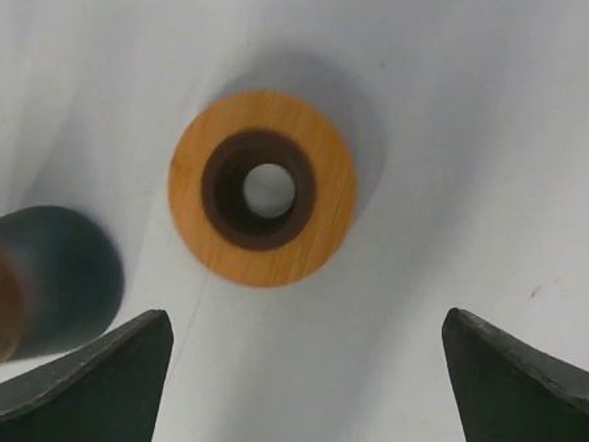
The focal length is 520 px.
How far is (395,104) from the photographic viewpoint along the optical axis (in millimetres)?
269

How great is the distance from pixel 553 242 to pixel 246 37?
0.192 m

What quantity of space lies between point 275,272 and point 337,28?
0.425 ft

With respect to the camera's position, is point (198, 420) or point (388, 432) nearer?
point (388, 432)

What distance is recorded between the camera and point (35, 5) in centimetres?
31.5

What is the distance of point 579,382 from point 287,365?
22.0 cm

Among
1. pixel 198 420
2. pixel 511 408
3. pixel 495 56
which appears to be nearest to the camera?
pixel 511 408

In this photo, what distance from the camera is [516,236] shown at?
0.259 m

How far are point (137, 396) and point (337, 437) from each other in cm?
19.9

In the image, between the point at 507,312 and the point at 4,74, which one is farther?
the point at 4,74

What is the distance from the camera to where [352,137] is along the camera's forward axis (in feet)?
0.903

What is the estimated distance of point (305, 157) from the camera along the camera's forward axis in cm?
25.9

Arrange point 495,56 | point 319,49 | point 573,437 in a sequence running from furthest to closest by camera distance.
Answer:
point 319,49
point 495,56
point 573,437

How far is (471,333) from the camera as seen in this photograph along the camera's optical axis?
0.120 meters

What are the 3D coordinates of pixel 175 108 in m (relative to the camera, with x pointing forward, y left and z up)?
(0.298, 0.066, 0.063)

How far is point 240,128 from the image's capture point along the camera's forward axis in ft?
0.872

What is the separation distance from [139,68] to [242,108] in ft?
0.253

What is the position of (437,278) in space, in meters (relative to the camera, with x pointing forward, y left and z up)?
(0.269, -0.075, -0.030)

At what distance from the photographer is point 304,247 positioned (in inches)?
10.33

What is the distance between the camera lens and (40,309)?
0.839 feet

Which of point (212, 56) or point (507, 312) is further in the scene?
point (212, 56)

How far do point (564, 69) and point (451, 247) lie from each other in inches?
3.94

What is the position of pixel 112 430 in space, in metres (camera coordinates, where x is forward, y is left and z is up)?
(0.104, 0.038, -0.043)
